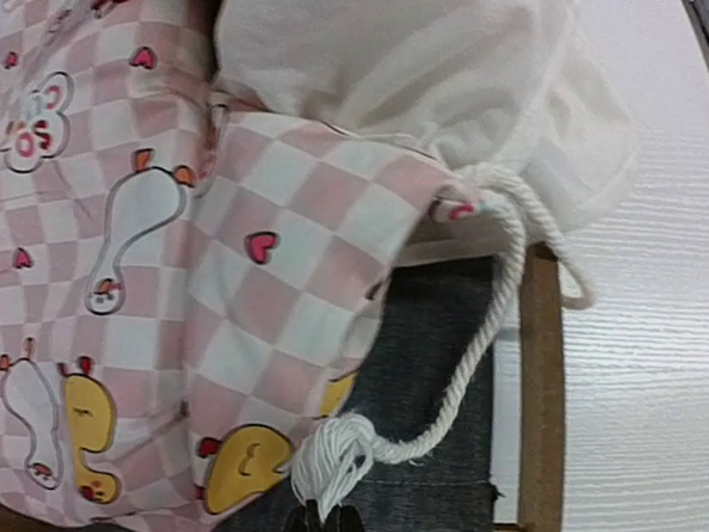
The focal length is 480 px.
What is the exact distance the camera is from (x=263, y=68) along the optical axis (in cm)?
13.2

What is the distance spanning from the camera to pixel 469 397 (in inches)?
6.71

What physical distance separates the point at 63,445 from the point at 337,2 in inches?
6.44

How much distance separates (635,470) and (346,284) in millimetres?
211

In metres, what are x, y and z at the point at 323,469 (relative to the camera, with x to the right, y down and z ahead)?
(-0.006, 0.044, 0.096)

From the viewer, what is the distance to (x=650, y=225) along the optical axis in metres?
0.251

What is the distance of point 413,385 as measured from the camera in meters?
0.178

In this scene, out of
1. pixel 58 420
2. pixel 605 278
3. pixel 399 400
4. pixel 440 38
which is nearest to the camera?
pixel 440 38

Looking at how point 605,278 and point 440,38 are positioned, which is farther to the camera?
point 605,278

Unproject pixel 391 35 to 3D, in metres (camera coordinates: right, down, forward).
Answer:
(0.010, -0.062, 0.118)

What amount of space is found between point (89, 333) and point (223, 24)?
10.4 centimetres

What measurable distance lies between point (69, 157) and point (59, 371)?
75mm

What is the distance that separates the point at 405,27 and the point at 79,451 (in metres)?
0.162

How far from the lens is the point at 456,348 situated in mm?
177

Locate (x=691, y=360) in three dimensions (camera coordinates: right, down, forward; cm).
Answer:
(19.3, 5.1, 22.3)

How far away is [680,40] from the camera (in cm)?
28.1

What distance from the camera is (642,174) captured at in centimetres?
26.0

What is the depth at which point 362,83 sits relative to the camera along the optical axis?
13.2 cm

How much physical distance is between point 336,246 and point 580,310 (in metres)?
0.183

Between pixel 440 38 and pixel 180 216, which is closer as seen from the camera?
pixel 440 38

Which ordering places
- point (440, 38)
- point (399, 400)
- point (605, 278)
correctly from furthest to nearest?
point (605, 278) → point (399, 400) → point (440, 38)

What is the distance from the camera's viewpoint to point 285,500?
0.549 feet
